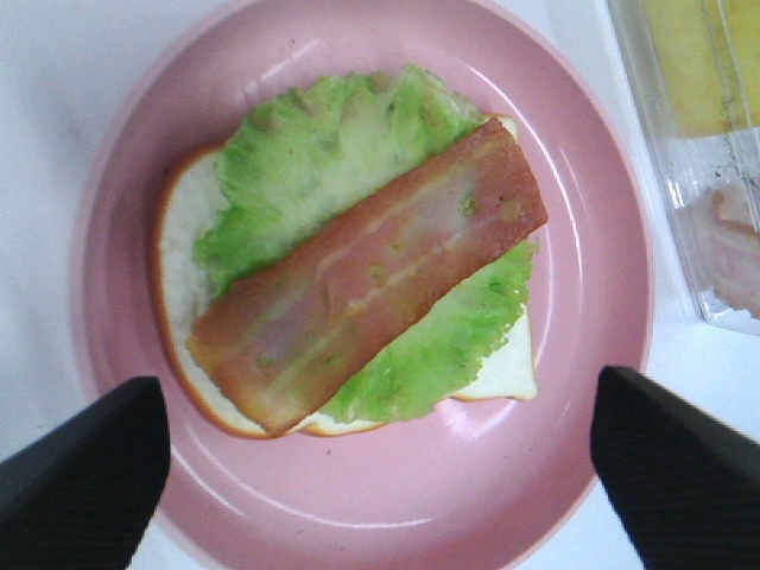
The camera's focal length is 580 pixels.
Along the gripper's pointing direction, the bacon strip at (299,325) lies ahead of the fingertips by 0.06 meters.
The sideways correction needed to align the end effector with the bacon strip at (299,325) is 0.02 meters left.
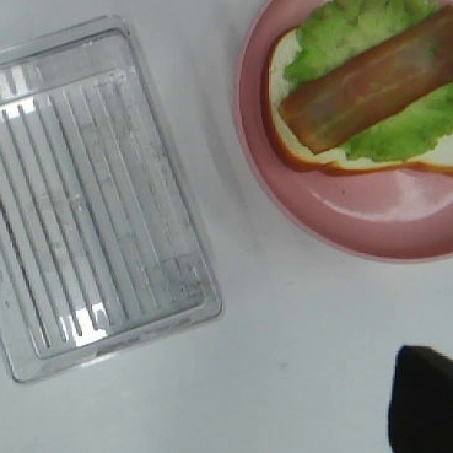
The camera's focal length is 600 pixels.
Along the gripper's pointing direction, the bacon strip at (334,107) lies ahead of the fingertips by 0.28 meters.
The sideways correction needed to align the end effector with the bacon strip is 0.11 meters right.
